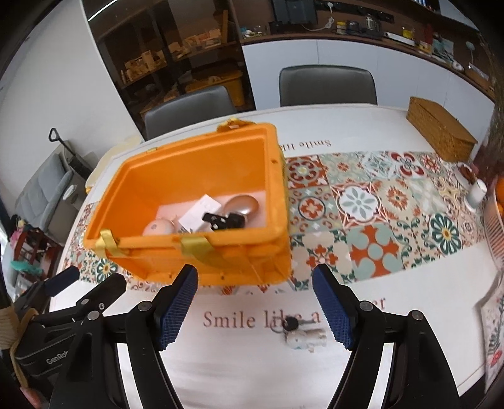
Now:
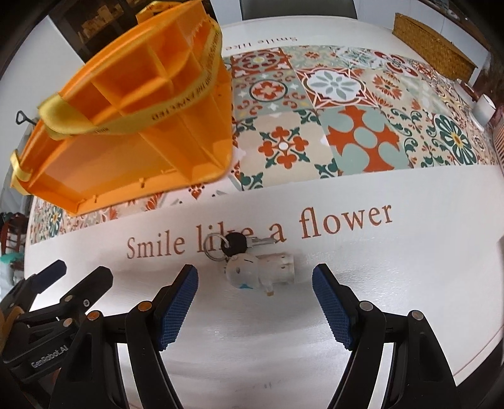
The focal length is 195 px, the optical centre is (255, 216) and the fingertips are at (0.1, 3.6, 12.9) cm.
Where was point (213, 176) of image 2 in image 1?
[278, 281]
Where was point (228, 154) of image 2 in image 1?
[289, 267]
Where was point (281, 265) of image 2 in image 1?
[319, 336]
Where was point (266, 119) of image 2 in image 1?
[311, 237]
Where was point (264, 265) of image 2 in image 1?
[309, 336]
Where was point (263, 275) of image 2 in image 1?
[308, 341]
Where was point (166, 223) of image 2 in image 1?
[239, 305]
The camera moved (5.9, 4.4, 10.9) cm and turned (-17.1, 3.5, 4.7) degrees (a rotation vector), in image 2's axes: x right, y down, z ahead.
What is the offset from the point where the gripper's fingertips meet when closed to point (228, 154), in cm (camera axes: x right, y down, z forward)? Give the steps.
Match in image 1: (289, 267)
Lens distortion: too large to triangulate
Depth ≈ 17.3 cm
Right of the camera ≈ -2.4 cm
Down from the camera ≈ -5.8 cm
Offset = (right, down, depth) - fingertips = (-2.4, -5.8, 17.3) - (0.1, 3.6, 12.9) = (-2.5, -9.4, 4.4) cm
If I closed now, would that point be between the fingertips? no
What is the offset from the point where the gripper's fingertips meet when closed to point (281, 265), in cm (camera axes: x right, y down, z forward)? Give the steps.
Match in image 1: (319, 336)
Lens distortion: too large to triangulate
Depth ≈ 13.2 cm
Right of the camera = (x - centre x) · depth / focal length = (281 - 255) · 13.2 / 195 = 1.8 cm
Down from the camera = (y - centre y) · depth / focal length = (265 - 216) · 13.2 / 195 = 3.3 cm
Offset = (right, down, depth) - fingertips = (1.8, 3.3, 13.2) - (0.1, 3.6, 12.9) = (1.7, -0.3, 0.3) cm
If I closed now, would that point be between the fingertips? yes
